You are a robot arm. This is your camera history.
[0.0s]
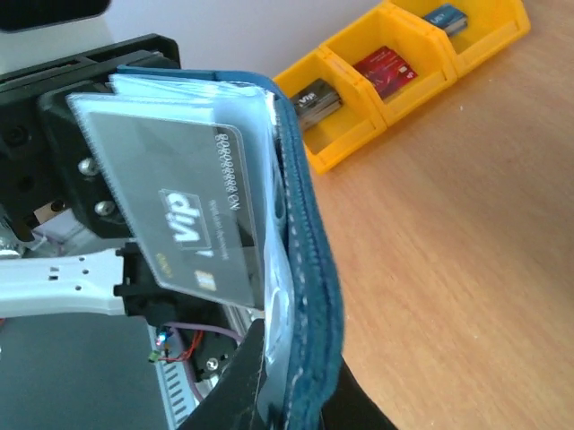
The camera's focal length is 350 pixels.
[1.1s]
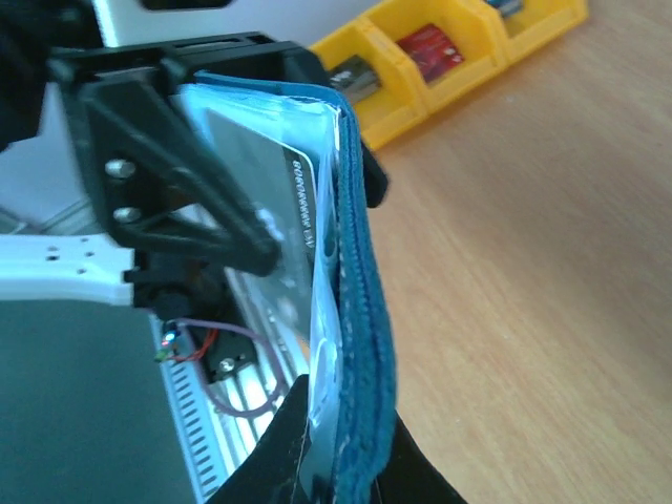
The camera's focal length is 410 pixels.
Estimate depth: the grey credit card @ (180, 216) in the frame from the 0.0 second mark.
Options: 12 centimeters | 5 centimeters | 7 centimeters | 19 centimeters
12 centimeters
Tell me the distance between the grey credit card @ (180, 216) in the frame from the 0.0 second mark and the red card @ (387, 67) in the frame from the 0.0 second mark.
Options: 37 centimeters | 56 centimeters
56 centimeters
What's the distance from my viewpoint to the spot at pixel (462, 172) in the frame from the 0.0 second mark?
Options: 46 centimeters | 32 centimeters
46 centimeters
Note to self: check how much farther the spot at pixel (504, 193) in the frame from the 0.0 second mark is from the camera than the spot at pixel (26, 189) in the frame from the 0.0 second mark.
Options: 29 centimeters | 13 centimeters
29 centimeters
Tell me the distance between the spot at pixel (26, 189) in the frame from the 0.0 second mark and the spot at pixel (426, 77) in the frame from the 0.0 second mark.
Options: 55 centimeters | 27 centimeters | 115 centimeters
55 centimeters
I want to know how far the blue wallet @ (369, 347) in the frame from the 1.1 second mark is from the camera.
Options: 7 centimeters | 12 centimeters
7 centimeters
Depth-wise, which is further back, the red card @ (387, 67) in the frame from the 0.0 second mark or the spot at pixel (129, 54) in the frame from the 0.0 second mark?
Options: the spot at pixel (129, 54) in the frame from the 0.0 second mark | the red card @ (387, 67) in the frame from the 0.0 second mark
the red card @ (387, 67) in the frame from the 0.0 second mark
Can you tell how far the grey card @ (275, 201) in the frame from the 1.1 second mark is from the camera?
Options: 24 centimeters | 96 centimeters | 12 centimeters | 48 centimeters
12 centimeters
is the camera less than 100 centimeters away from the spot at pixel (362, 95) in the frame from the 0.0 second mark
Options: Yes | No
Yes
